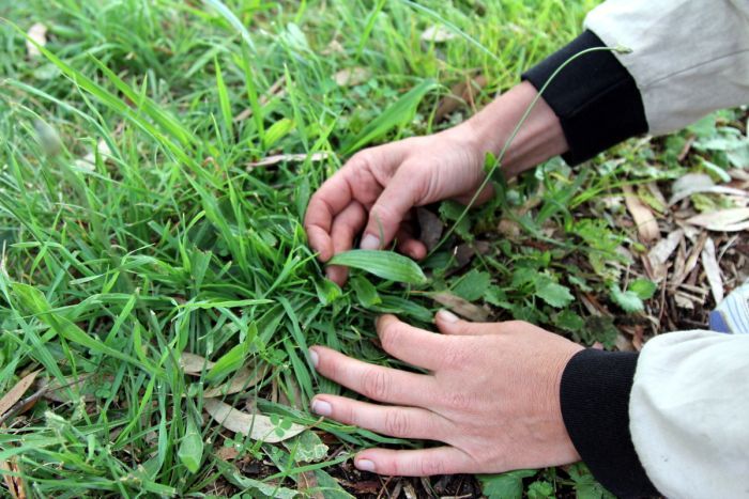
The real width of the black sleeve cuff seen at (591, 97) is roughly 7.5 cm.
